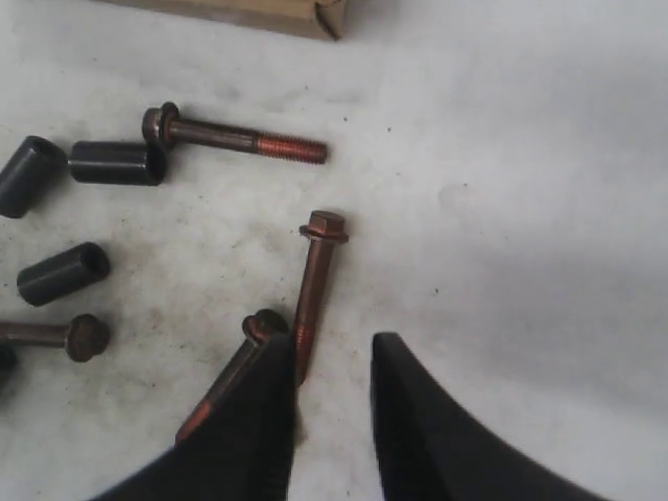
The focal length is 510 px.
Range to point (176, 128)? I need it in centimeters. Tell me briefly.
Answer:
The estimated depth of point (176, 128) from the camera is 20.8 centimeters.
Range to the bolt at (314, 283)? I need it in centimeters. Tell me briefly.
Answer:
The estimated depth of the bolt at (314, 283) from the camera is 20.7 centimeters.
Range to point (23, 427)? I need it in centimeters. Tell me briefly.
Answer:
The estimated depth of point (23, 427) from the camera is 24.6 centimeters.
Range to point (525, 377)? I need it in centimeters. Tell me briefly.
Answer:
The estimated depth of point (525, 377) from the camera is 20.5 centimeters.
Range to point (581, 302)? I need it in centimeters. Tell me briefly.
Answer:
The estimated depth of point (581, 302) from the camera is 19.9 centimeters.
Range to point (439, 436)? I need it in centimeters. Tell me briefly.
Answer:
The estimated depth of point (439, 436) from the camera is 7.5 centimeters.
